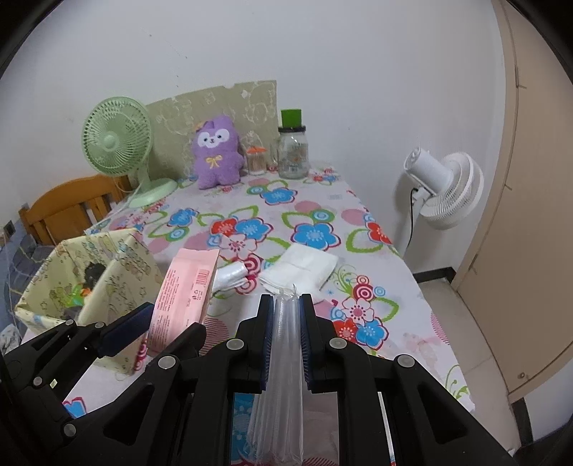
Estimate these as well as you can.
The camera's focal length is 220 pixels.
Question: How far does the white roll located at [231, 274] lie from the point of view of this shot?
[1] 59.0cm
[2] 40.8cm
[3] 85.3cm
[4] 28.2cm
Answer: [4]

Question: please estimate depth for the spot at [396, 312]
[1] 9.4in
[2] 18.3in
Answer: [1]

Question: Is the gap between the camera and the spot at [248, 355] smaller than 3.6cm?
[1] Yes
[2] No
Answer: [2]

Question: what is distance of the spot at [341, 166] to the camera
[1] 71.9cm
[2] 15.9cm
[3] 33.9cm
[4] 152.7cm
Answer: [1]

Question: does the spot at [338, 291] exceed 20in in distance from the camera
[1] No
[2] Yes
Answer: [1]

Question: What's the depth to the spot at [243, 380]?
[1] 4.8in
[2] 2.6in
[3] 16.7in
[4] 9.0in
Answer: [2]

